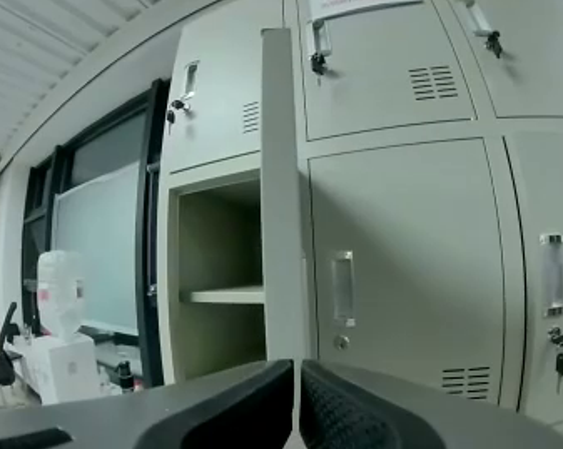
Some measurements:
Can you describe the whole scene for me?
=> A bank of pale metal lockers fills most of the view, with one lower door swung open to show a compartment with a shelf inside. Several of the other doors have keys hanging from their locks. To the left are dark-framed windows and a white water dispenser with a large bottle on top, and the dark jaws of a gripper are at the bottom edge.
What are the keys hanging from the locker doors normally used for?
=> They are used to lock and unlock the locker doors.
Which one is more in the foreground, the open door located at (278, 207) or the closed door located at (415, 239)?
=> the open door
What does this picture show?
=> It shows a gripper in front of a set of pale metal lockers, one of which is open, in a room with windows and a water dispenser.
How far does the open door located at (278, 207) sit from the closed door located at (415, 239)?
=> The distance is about 266 mm.
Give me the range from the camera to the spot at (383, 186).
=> The depth is 338 mm.
